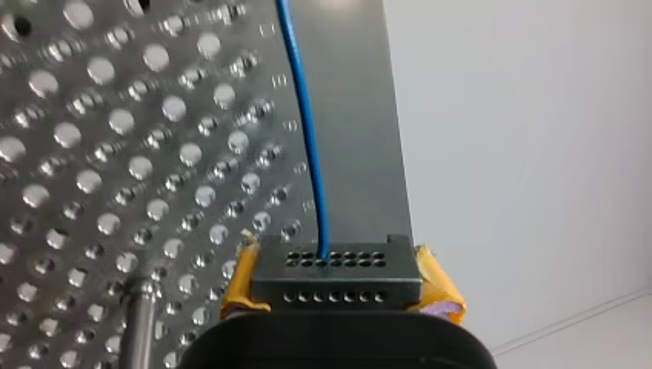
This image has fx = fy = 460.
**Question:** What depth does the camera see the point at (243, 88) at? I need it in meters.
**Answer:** 0.185 meters

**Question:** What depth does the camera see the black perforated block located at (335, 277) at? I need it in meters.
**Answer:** 0.106 meters

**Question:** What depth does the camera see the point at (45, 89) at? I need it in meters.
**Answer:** 0.166 meters

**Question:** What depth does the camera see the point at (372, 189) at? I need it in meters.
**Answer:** 0.221 meters

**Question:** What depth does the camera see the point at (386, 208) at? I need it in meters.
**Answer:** 0.228 meters

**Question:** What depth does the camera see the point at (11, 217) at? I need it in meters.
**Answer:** 0.180 meters

